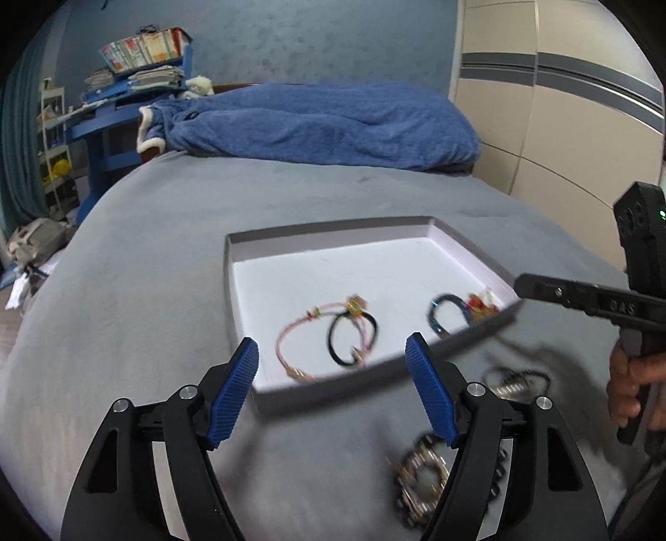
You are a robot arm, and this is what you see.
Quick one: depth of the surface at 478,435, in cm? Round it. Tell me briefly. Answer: The surface at 478,435 sits about 5 centimetres away.
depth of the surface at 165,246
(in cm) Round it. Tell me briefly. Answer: 29 centimetres or so.
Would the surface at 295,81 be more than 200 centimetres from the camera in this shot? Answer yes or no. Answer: no
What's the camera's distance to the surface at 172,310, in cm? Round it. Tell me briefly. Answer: It's roughly 21 centimetres from the lens.
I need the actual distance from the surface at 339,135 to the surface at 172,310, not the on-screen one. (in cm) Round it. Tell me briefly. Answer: About 86 centimetres apart.
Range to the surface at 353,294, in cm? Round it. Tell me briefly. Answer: It's roughly 25 centimetres from the lens.
